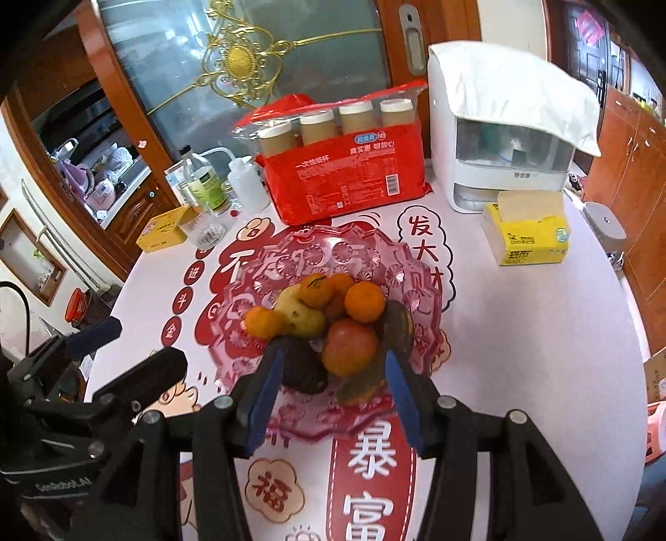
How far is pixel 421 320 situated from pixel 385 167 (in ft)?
0.881

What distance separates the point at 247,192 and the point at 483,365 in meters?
0.530

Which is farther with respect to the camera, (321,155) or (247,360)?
(321,155)

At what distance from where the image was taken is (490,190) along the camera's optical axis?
1.116 feet

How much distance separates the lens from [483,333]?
0.936 ft

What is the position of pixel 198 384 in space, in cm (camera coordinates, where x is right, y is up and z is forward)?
(-20.8, -15.0, 32.9)

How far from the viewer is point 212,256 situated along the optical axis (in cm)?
48.8

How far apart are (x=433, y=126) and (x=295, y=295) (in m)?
0.373

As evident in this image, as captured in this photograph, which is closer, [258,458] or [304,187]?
[258,458]

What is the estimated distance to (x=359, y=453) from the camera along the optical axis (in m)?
0.242

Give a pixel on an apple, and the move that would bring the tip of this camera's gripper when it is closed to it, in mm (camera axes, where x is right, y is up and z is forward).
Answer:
[351, 346], offset (16, -25, 126)

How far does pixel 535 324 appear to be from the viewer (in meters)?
0.269

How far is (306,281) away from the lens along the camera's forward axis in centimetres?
29.2

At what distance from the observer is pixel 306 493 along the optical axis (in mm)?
222

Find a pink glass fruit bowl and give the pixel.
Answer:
[366,258]

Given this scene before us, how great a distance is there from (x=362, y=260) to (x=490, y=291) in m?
0.193

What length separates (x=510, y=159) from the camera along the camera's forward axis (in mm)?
287

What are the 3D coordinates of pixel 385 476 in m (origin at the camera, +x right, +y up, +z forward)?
(0.057, -0.209, 0.219)

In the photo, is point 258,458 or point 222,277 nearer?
point 258,458
